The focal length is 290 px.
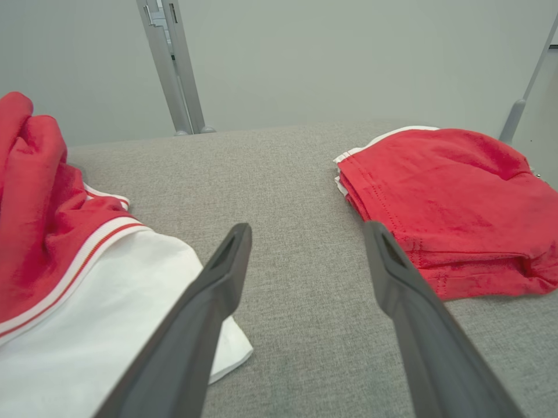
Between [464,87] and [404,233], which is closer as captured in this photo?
[404,233]

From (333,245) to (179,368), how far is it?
0.165m

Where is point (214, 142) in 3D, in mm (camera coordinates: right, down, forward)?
(-81, -83, 364)

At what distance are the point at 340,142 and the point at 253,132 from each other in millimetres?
116

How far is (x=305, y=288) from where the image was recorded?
0.188m

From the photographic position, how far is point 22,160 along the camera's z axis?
227 mm

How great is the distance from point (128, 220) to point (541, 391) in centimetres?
26.2

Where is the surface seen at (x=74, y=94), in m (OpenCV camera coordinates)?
(-0.419, -0.235, 0.593)

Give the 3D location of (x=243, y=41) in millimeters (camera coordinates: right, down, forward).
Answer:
(-73, -344, 584)

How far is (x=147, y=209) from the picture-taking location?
0.834 feet

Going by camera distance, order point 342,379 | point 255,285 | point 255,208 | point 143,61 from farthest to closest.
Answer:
point 143,61, point 255,208, point 255,285, point 342,379

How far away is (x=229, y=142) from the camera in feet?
1.173

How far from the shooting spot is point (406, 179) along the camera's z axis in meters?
0.218

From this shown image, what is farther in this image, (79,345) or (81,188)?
(81,188)

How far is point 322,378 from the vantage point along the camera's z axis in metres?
0.148

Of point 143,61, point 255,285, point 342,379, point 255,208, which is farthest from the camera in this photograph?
point 143,61

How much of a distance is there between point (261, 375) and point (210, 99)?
24.69 inches

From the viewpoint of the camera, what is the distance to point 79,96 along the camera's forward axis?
598 millimetres

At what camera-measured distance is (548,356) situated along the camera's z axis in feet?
0.480

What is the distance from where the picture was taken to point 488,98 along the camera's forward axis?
0.752 metres

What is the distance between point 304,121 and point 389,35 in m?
0.266

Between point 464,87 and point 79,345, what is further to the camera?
point 464,87

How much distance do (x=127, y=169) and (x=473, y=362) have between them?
33.3 centimetres
